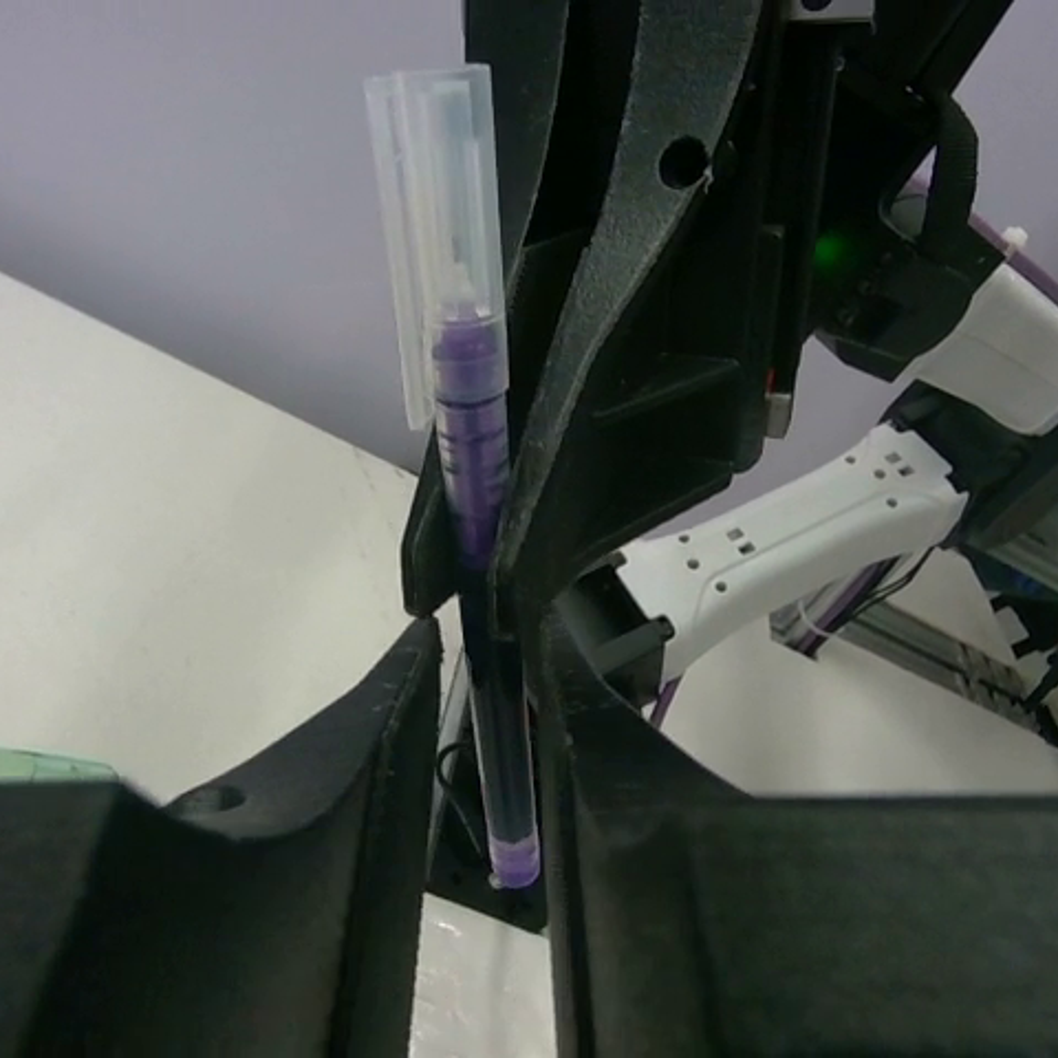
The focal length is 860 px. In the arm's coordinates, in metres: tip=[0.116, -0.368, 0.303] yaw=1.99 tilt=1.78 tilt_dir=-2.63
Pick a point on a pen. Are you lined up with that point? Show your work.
Pen: pixel (415, 109)
Spot straight below the gripper: (481, 677)
Error right in the picture ≈ -0.043 m
Error up in the picture ≈ 0.011 m
Picture right, in the arm's axes = (cos(yaw), sin(yaw)) = (cos(1.99), sin(1.99)) = (-0.407, 0.913)
Picture up, in the arm's axes = (-sin(yaw), cos(yaw)) = (-0.913, -0.407)
Move = error right * picture right + error up * picture up = -0.043 * (-0.407, 0.913) + 0.011 * (-0.913, -0.407) = (0.007, -0.044) m
New position = tip + move = (0.116, -0.368) + (0.007, -0.044) = (0.123, -0.412) m
Distance to move = sqrt(0.007^2 + (-0.044)^2) = 0.045 m
Lined up (within 0.02 m)? 0.045 >= 0.02, so no
